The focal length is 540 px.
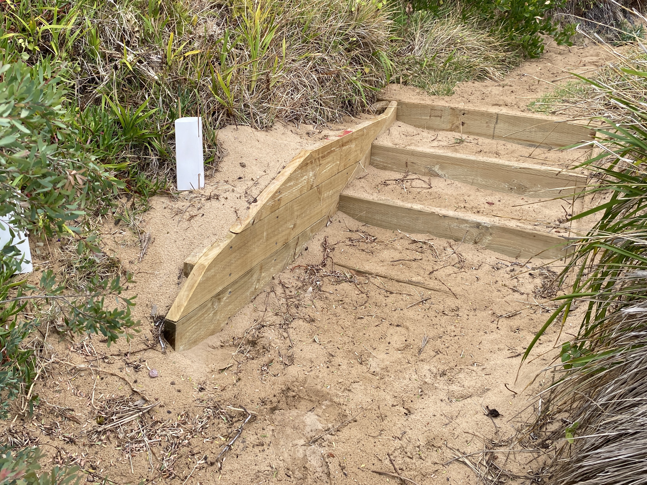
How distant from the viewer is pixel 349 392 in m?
2.51

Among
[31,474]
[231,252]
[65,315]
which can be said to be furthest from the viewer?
[231,252]

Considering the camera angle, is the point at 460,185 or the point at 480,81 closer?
the point at 460,185

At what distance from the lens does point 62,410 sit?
2.08m

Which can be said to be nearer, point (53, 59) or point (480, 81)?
point (53, 59)

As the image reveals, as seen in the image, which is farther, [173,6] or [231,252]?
[173,6]

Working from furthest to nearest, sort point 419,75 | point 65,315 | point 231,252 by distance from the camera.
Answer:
point 419,75, point 231,252, point 65,315

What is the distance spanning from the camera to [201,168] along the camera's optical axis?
9.73 feet

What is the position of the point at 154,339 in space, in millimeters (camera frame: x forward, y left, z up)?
(2452, 776, -446)

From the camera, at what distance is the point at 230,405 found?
7.73 ft

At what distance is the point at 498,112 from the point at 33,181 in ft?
12.5

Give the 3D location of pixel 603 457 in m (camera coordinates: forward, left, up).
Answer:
(1.52, -0.79, -0.61)

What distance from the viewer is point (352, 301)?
3.12 metres

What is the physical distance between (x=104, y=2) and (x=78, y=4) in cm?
19

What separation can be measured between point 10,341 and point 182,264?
3.73 ft

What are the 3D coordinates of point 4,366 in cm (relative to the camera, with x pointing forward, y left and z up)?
(196, 117, -46)

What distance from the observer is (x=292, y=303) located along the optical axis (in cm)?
304

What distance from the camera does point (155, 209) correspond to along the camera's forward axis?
2.85 meters

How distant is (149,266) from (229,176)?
76 cm

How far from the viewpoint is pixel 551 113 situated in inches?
167

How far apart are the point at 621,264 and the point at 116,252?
2151 millimetres

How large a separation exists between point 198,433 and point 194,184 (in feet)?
4.50

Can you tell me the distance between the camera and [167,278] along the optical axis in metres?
2.59
